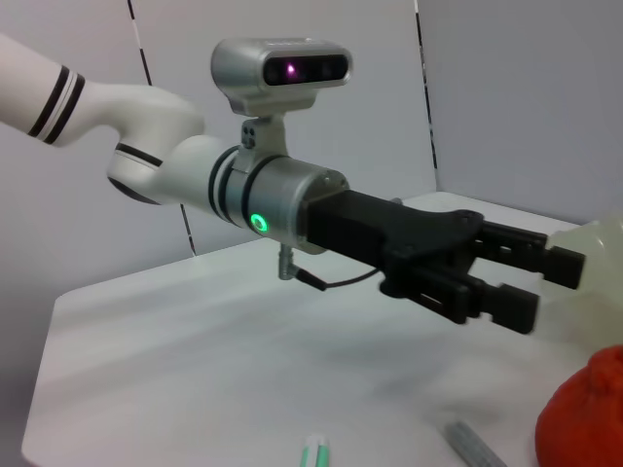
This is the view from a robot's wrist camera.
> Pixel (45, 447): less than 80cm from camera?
Yes.
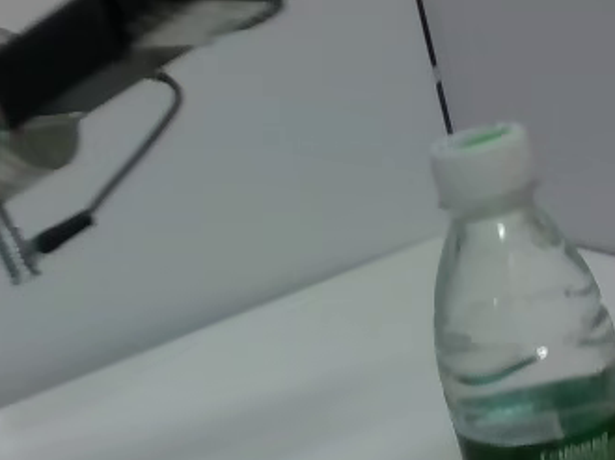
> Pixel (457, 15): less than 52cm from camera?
No.
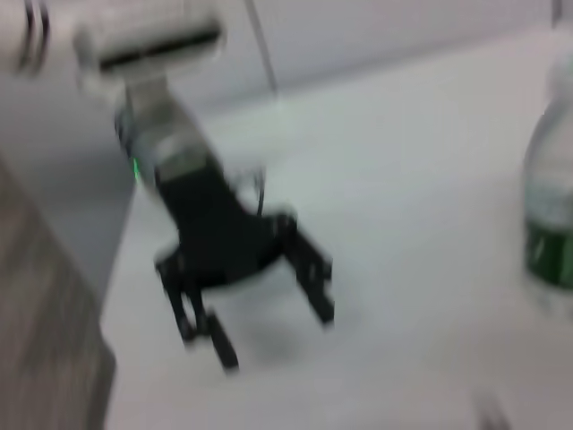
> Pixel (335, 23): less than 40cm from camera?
No.
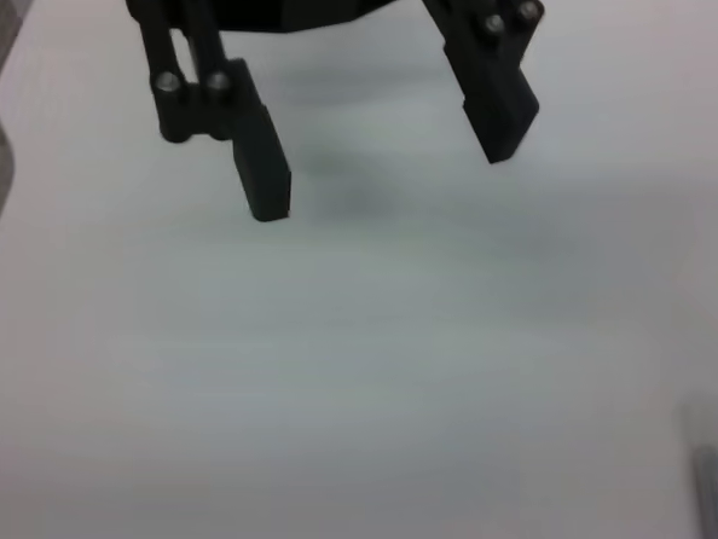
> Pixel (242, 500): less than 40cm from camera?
Yes.
